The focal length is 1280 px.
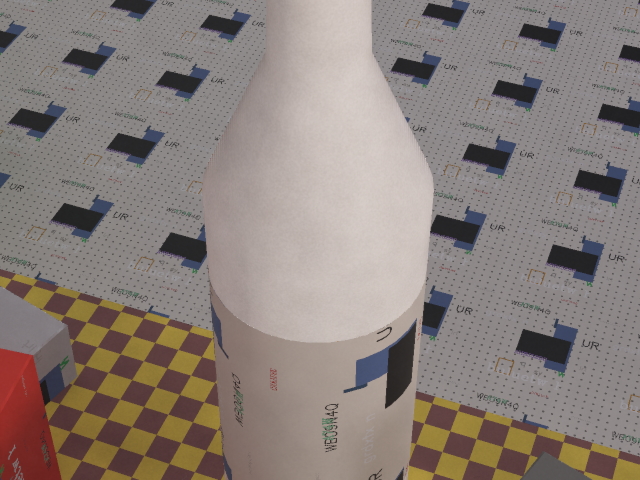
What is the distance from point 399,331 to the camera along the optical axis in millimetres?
431

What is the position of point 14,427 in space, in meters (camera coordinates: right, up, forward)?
(-0.116, -0.071, 0.485)

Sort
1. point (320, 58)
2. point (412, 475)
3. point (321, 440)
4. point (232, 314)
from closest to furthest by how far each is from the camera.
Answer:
point (320, 58)
point (232, 314)
point (321, 440)
point (412, 475)

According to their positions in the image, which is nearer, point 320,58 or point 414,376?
point 320,58

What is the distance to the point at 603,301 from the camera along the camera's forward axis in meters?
1.918

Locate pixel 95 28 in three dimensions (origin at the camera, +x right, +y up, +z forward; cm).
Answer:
(-42.5, 40.0, 241.6)

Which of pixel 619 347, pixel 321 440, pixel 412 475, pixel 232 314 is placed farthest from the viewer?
pixel 619 347

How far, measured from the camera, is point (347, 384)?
0.434 metres

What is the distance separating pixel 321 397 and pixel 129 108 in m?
1.860

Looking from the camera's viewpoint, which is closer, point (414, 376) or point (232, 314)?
point (232, 314)

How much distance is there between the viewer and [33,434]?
1.659 feet

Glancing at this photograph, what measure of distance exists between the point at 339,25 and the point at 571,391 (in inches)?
59.13

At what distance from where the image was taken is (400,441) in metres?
0.482

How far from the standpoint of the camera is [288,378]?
43.1cm

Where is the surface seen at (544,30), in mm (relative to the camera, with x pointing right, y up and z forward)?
(426, 397, 2420)

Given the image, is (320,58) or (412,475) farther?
(412,475)

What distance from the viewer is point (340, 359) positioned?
0.424 metres

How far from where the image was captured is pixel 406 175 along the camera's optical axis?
1.303ft

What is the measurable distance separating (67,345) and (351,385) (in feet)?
0.630

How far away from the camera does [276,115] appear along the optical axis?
37.8 centimetres

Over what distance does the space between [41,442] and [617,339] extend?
4.777ft

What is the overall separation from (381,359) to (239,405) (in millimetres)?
59

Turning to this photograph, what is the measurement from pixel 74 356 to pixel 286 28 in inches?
11.52
